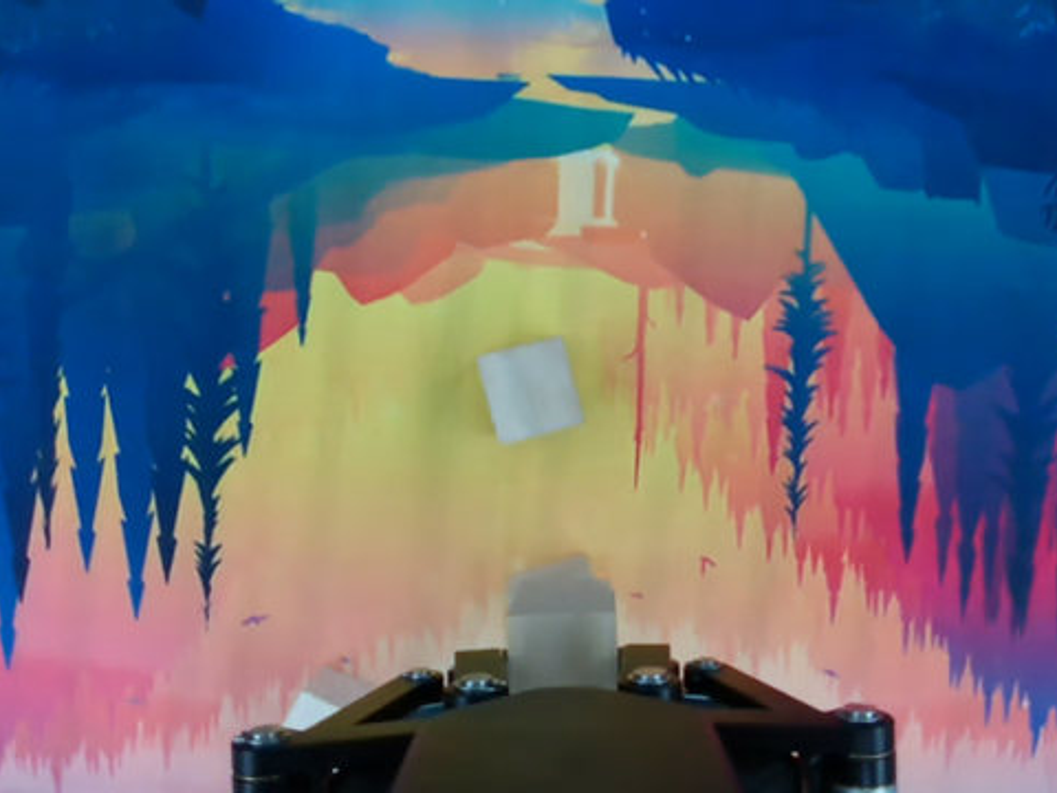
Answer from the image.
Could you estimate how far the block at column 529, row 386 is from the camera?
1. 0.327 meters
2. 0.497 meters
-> 1
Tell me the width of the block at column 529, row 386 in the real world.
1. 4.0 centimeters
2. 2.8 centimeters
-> 2
